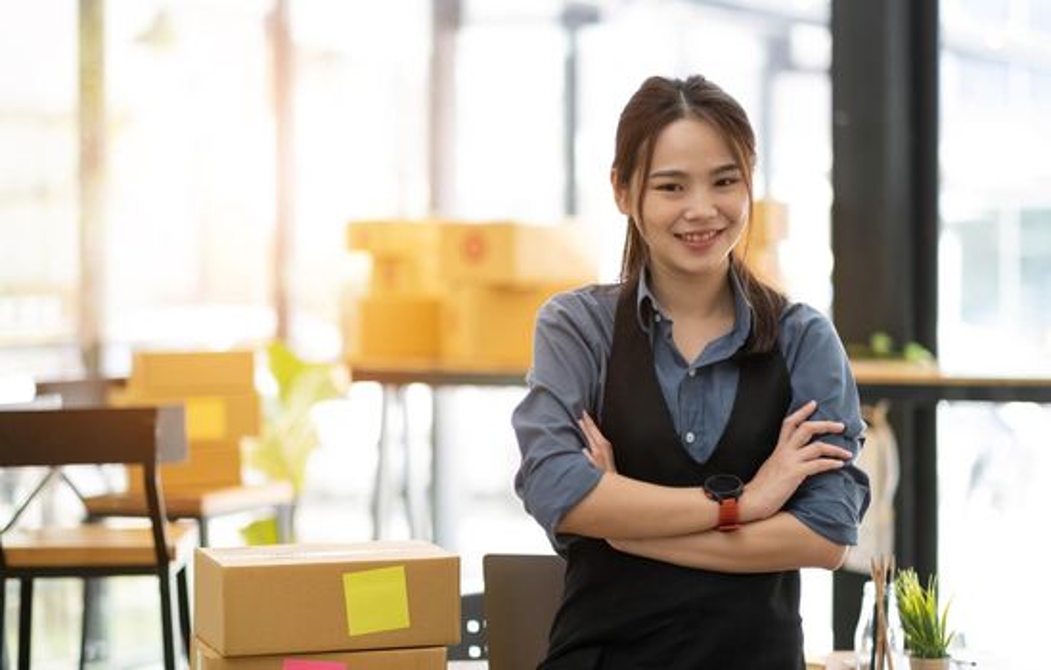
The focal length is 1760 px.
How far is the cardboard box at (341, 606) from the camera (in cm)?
226.4
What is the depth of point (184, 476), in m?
4.87
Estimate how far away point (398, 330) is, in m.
5.77
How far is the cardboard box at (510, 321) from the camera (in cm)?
553.5
